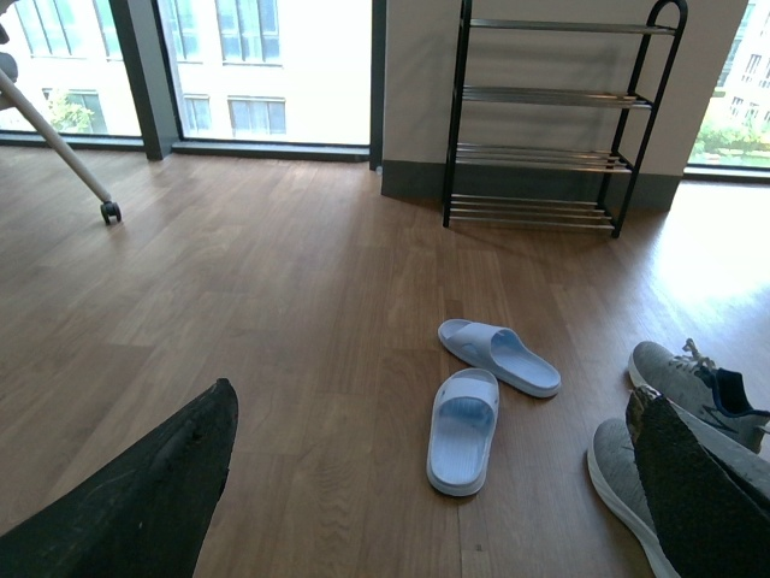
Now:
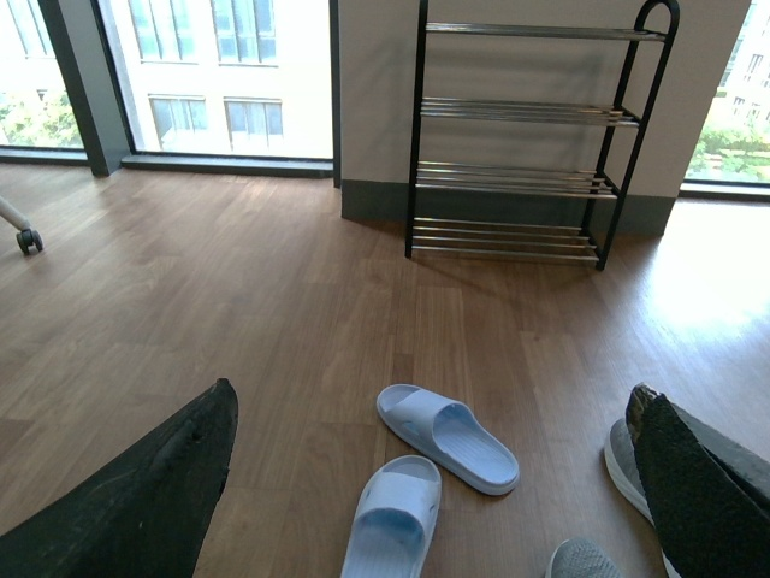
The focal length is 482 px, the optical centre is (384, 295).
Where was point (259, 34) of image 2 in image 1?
[263, 33]
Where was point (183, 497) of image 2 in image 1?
on the gripper
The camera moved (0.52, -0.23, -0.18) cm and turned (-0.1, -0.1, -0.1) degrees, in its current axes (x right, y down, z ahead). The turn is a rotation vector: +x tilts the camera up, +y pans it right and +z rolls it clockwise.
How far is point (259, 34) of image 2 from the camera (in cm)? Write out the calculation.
Same point in image 1: (263, 33)
Lens distortion: small
With the camera's turn undone = (263, 33) rotated by (0.1, 0.1, 0.1) degrees = (264, 32)
Shift in x = 264 - 259 = 5 px, too small to triangulate
Estimated depth ≈ 168.9 cm
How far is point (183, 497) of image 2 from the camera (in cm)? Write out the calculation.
Same point in image 1: it moves with the camera, so can't triangulate
Estimated depth ≈ 7.8 cm
